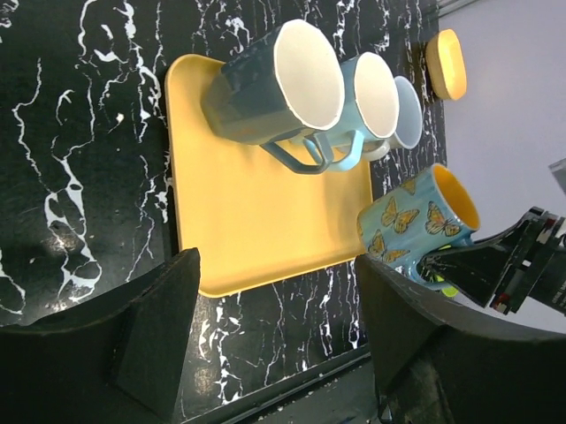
How much lateral travel brings the tool tip in line with the tan butterfly-patterned mug at 429,214? I need it in centimetres. Write numbers in words. -> Right by fifteen centimetres
Are my fingertips within 32 centimetres of the grey-blue mug at 279,92? -> Yes
How far forward is the tan butterfly-patterned mug at 429,214, measured from the fingertips along where the gripper points? I need it in centimetres. Write numbers in words. -> Fifteen centimetres
